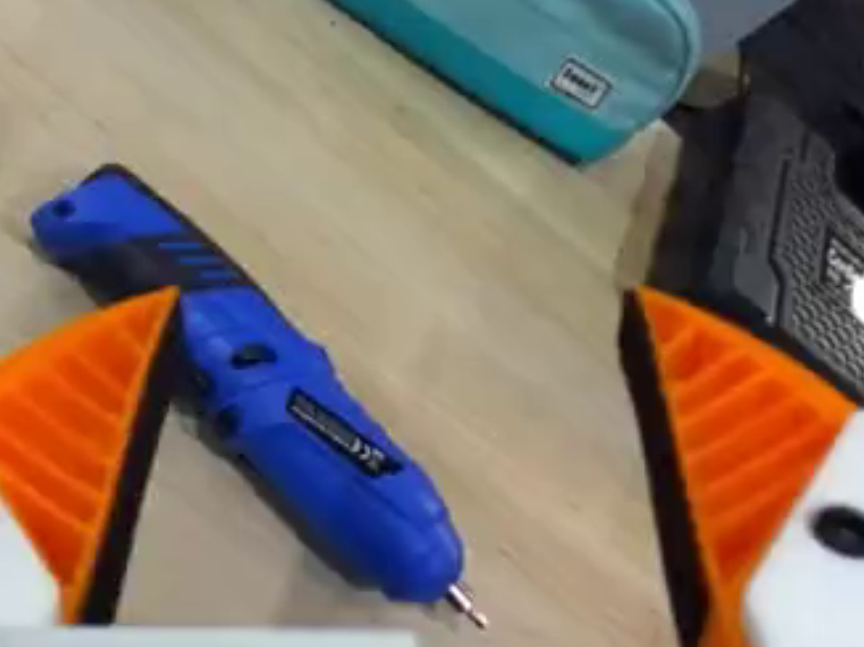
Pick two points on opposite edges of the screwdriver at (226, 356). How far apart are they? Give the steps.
Physical size ≈ 23.2 cm
Edge pixels: (65, 191), (475, 611)
Size in pixels = sqrt((475 - 65)^2 + (611 - 191)^2) = 587 px
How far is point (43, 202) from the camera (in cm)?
36.5
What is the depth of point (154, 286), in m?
0.340
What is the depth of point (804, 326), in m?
0.494
